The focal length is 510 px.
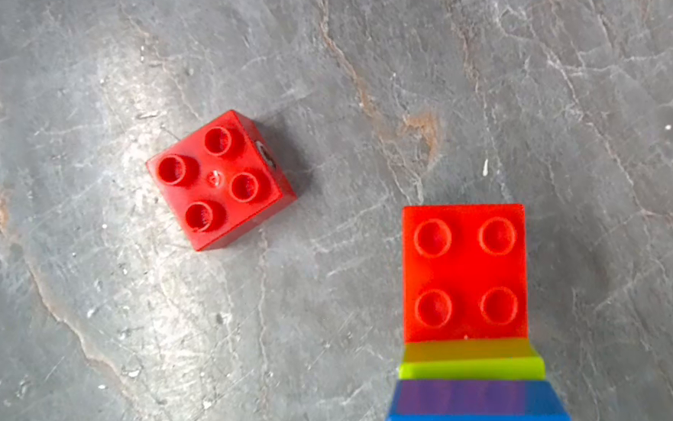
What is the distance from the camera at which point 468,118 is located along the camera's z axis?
0.183m

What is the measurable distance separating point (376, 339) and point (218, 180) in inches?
2.88

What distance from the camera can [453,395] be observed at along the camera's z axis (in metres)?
0.094

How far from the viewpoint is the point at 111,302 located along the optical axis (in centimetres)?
20.6

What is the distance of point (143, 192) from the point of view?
0.205 metres

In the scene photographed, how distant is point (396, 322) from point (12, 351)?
13.0 cm

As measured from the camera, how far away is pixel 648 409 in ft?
0.551

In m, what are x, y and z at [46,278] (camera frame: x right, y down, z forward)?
(-0.094, 0.021, 0.210)

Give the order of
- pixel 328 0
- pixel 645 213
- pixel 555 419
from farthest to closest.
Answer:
pixel 328 0 → pixel 645 213 → pixel 555 419

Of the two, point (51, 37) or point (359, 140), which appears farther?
point (51, 37)

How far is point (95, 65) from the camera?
0.209m

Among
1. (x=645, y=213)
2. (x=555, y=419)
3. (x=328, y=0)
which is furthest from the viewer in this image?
(x=328, y=0)

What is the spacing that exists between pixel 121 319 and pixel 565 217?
0.525ft

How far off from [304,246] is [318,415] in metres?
0.055

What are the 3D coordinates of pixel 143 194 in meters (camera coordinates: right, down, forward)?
(-0.064, -0.006, 0.205)

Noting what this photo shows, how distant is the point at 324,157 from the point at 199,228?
0.046 metres

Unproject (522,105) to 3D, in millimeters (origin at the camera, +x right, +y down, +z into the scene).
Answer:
(69, -37, 179)

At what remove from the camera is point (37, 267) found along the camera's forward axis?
21.1cm

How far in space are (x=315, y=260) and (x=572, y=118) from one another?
10.6cm

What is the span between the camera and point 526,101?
17.8 cm

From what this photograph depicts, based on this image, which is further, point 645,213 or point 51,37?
point 51,37

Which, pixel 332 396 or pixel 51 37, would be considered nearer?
pixel 332 396

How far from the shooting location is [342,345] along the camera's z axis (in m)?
0.190
